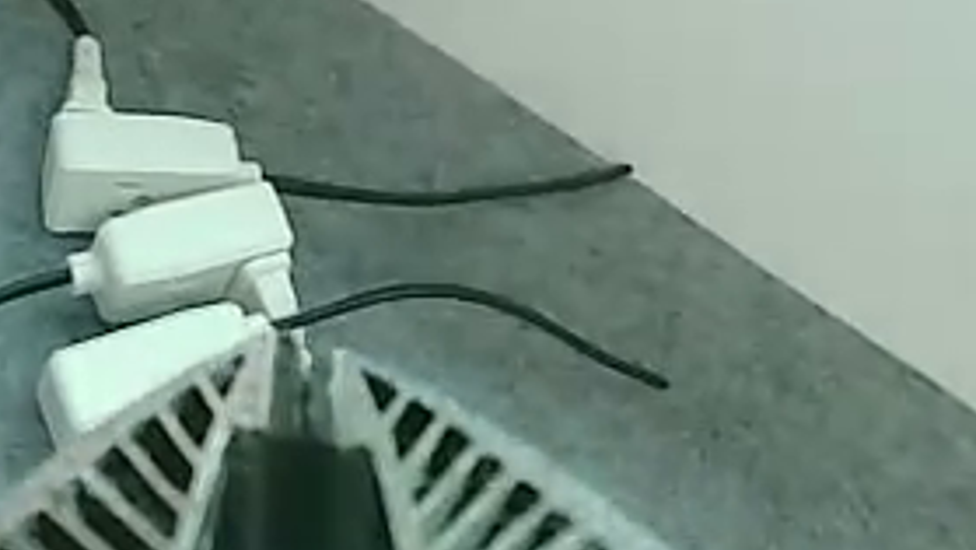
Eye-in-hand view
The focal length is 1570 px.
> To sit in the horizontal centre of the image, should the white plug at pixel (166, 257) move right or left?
right
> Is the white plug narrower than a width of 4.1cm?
yep
